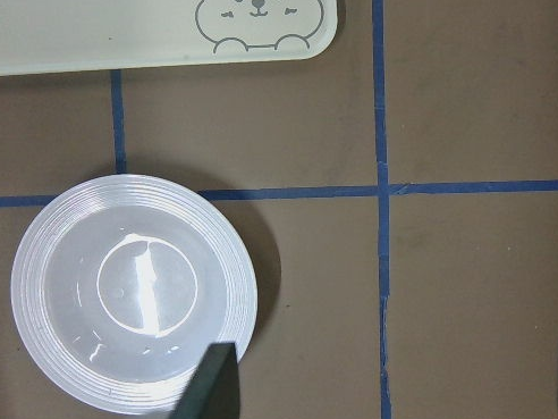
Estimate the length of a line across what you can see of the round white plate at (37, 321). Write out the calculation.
True span ~ 22.4 cm
Edges: (33, 360), (227, 221)
Span in the image = sqrt((227 - 33)**2 + (360 - 221)**2) = 239 px
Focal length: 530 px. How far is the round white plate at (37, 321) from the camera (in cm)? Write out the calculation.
Depth = focal length * true span / span in the image = 530 * 22.4 / 239 = 49.7 cm
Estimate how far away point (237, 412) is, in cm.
14.8
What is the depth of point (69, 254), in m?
0.484
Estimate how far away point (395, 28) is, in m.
0.483
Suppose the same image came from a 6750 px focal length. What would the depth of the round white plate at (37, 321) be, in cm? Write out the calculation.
Depth = focal length * true span / span in the image = 6750 * 22.4 / 239 = 632.6 cm
